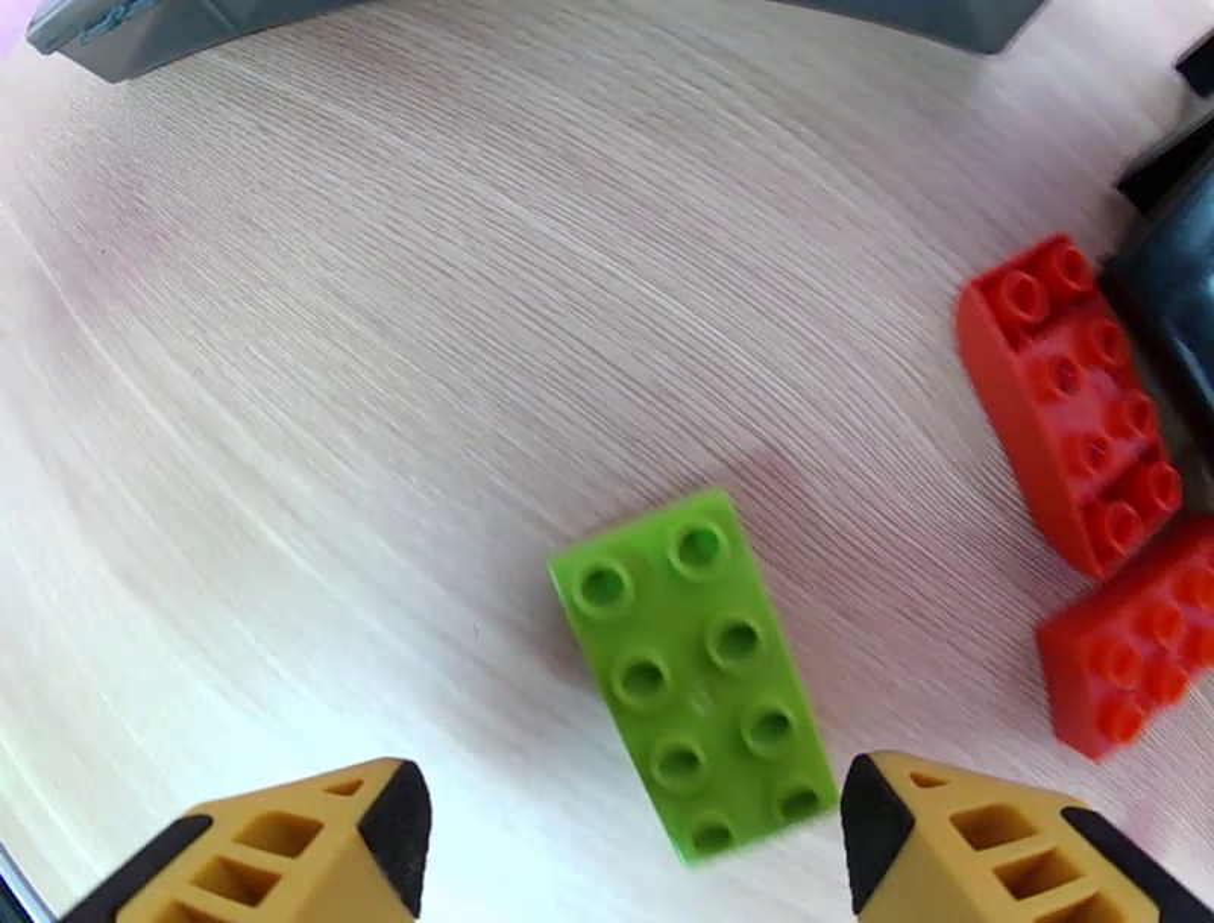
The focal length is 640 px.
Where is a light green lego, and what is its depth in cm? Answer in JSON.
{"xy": [663, 597], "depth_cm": 9.9}
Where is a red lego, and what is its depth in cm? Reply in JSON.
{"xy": [1072, 415], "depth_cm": 9.8}
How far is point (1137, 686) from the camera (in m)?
0.094
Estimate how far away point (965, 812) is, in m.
0.066
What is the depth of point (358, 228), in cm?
12.5
